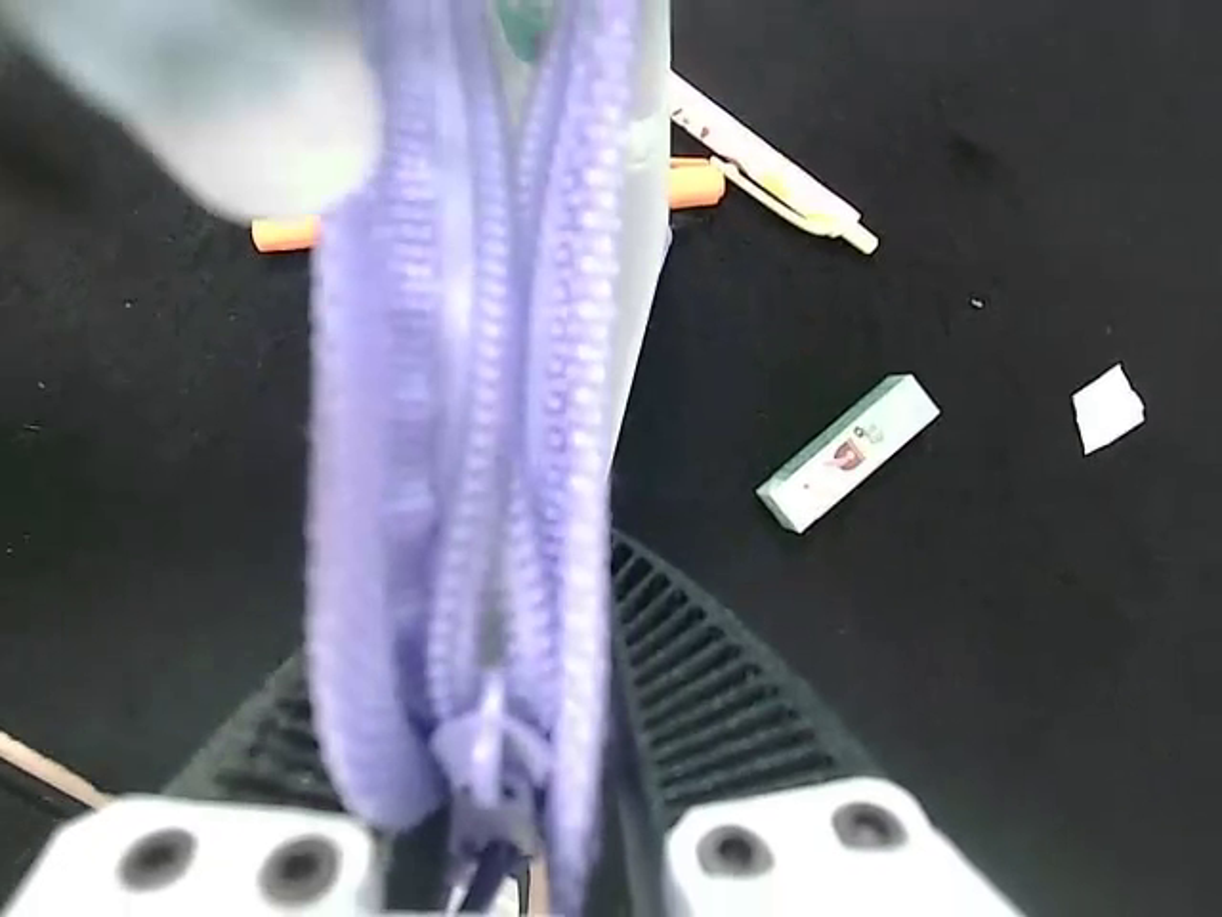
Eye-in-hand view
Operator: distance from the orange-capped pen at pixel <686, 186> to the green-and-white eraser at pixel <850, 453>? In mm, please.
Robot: approx. 100 millimetres
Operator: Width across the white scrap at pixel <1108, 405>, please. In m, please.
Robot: approx. 0.024 metres
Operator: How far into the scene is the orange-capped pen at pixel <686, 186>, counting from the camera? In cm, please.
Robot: approx. 27.5 centimetres
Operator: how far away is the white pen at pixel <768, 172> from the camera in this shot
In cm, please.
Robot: approx. 27.5 centimetres
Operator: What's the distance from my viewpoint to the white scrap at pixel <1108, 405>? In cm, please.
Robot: approx. 29.5 centimetres
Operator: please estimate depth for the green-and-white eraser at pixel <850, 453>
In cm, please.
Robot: approx. 27.7 centimetres
